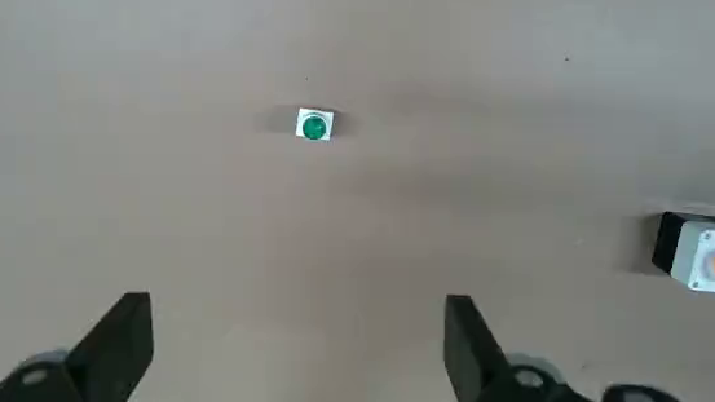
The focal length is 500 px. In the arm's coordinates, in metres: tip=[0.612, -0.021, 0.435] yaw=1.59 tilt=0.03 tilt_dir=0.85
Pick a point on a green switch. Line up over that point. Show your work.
Green switch: pixel (314, 124)
Spot straight below the gripper: (316, 138)
Gap right in the picture ≈ -0.003 m
Gap up in the picture ≈ 0.012 m
Picture right, in the arm's axes = (cos(yaw), sin(yaw)) = (cos(1.59), sin(1.59)) = (-0.019, 1.000)
Picture up, in the arm's axes = (-sin(yaw), cos(yaw)) = (-1.000, -0.019)
Move = gap right · picture right + gap up · picture up = -0.003 · (-0.019, 1.000) + 0.012 · (-1.000, -0.019) = (-0.012, -0.003) m
Target = tip + move = (0.612, -0.021) + (-0.012, -0.003) = (0.600, -0.024) m
Length of the move = √((-0.012)² + (-0.003)²) = 0.012 m
Lined up already (within 0.02 m)? 0.012 < 0.02, so yes
